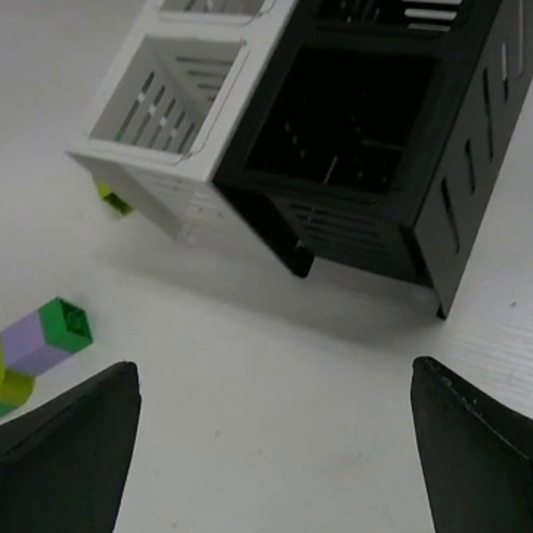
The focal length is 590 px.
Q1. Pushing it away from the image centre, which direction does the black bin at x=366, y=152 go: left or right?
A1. right

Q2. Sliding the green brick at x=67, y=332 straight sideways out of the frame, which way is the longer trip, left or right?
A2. right

